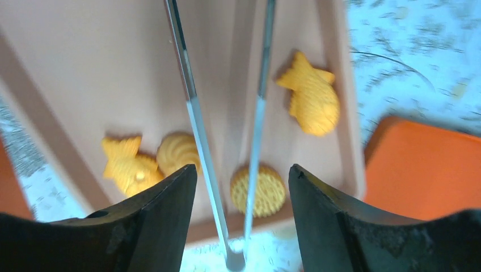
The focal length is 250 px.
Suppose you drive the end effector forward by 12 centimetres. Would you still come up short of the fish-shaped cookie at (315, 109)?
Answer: no
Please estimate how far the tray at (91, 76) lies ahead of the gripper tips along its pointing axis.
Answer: ~6.6 centimetres
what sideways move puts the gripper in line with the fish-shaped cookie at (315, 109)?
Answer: right 5.3 centimetres
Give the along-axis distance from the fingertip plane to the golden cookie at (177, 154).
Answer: ~3.2 centimetres
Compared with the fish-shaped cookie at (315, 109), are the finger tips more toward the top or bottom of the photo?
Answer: bottom
